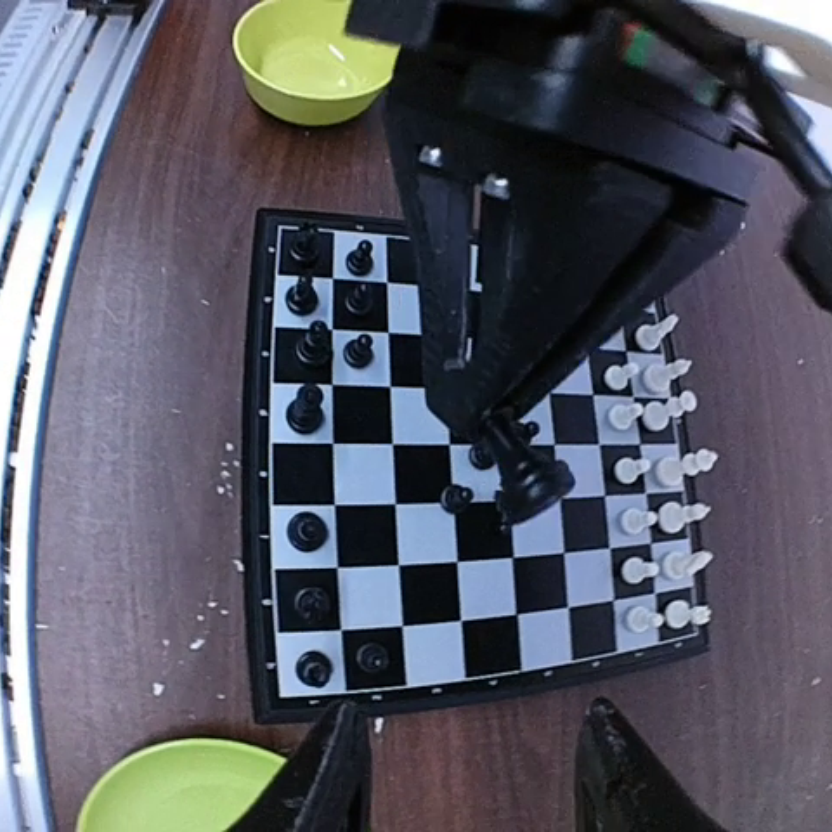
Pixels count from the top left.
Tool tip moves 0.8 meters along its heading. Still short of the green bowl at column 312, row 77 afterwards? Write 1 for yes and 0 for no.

0

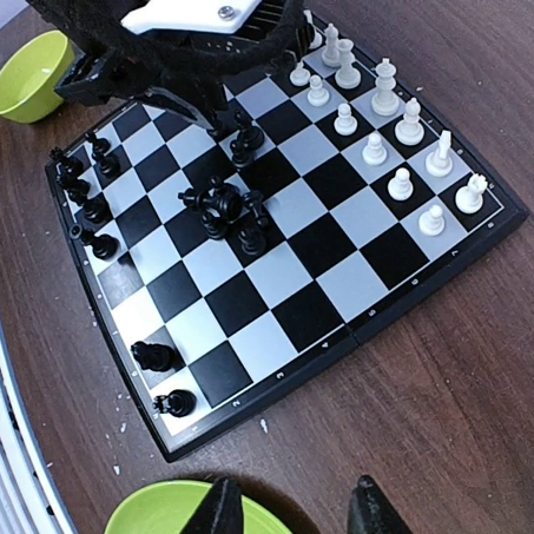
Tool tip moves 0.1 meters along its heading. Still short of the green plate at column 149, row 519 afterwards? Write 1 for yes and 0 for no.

0

